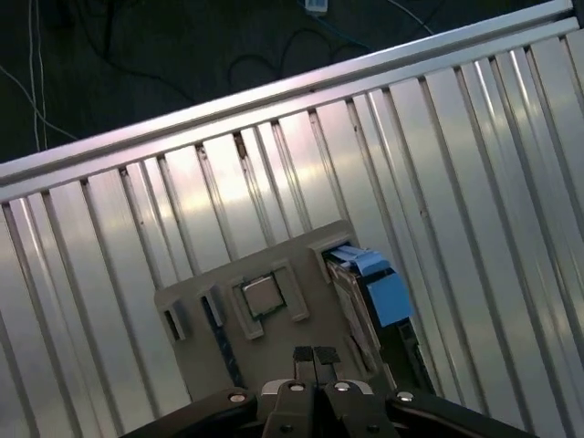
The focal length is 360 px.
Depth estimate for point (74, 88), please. 118.4 centimeters
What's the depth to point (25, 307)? 35.4 centimeters
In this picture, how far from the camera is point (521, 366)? 37.3 centimeters
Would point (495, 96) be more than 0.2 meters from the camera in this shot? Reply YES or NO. YES
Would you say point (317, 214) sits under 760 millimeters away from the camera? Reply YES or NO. YES
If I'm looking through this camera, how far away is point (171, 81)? 119.2 centimeters
